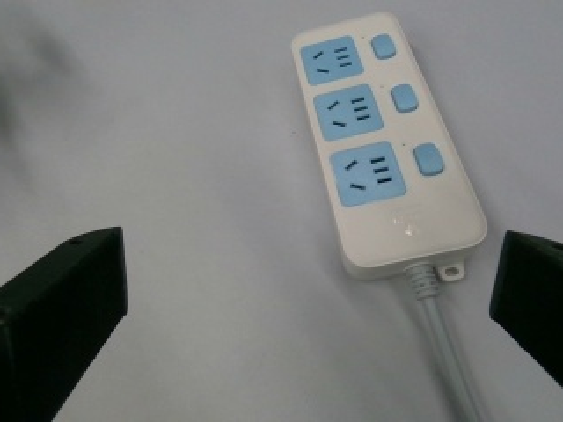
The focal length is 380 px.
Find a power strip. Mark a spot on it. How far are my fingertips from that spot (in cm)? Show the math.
Where the fingertips would meet: at (298, 233), depth ~ 11.2 cm
Power strip: at (410, 218), depth ~ 18.8 cm
Ahead = object depth - fingertip depth = 18.8 - 11.2 = 7.6 cm
Right of the fingertips ~ 6.1 cm
Down from the fingertips ~ -0.2 cm
Total distance = sqrt(ahead**2 + right**2 + down**2) = sqrt(7.6**2 + 6.1**2 + (-0.2)**2) = 9.7 cm
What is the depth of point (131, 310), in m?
0.230
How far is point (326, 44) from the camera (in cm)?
24.4
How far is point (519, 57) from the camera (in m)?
0.246
